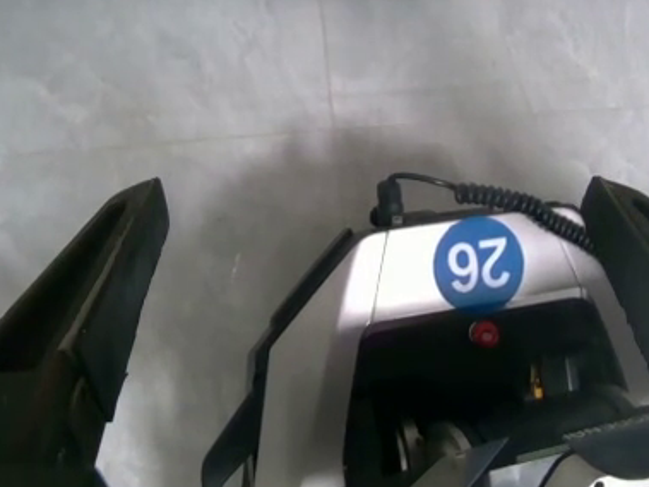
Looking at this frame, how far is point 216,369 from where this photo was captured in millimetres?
742

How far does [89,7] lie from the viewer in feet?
2.245

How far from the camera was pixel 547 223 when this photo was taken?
0.554 metres

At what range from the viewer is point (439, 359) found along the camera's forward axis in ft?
1.789

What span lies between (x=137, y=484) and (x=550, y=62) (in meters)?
0.827

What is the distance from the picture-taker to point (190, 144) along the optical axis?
722 millimetres

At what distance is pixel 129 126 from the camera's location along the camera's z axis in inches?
27.80

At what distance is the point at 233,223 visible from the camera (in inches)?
29.06

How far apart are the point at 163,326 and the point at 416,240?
1.217ft

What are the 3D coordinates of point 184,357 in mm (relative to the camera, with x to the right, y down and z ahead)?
(-182, 148, 732)

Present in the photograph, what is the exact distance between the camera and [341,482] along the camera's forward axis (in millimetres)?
523

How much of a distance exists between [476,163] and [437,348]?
0.358m

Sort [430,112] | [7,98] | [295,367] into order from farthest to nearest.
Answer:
1. [430,112]
2. [7,98]
3. [295,367]

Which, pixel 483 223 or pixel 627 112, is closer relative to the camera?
pixel 483 223

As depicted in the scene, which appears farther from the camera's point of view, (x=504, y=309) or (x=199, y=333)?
(x=199, y=333)

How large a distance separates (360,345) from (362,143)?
0.338 m

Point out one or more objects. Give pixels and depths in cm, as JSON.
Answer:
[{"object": "grey tiled floor", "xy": [134, 64], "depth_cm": 70.2}]

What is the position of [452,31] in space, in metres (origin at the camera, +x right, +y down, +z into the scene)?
(0.184, -0.303, 0.782)
